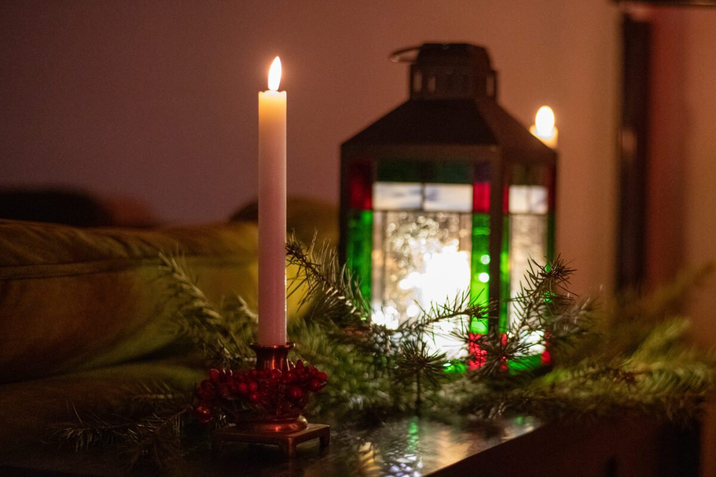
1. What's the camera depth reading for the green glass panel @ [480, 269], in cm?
120.1 cm
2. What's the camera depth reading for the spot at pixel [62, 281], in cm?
110.7 cm
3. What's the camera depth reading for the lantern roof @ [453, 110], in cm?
126.3 cm
